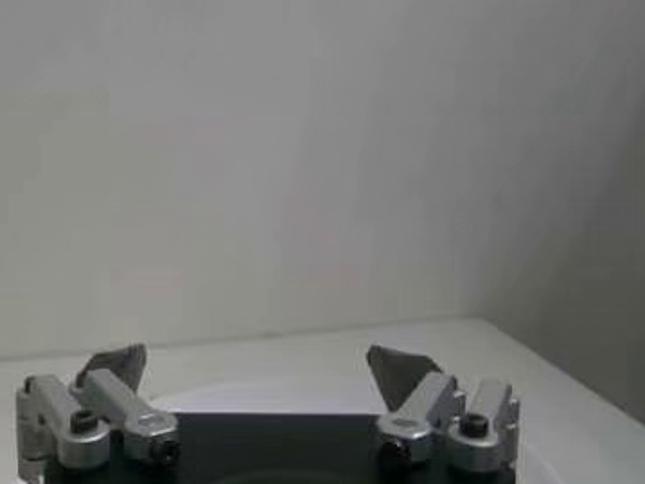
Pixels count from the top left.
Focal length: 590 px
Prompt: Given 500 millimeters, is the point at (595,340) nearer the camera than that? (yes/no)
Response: no

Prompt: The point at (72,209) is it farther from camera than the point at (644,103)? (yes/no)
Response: no

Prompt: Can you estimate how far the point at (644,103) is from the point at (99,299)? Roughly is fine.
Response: Close to 693 millimeters.

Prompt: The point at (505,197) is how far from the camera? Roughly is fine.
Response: The point at (505,197) sits about 748 millimeters away.

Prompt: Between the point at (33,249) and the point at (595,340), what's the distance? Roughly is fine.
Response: It comes to 703 millimeters.

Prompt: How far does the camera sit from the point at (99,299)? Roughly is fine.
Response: Roughly 680 millimeters from the viewpoint.

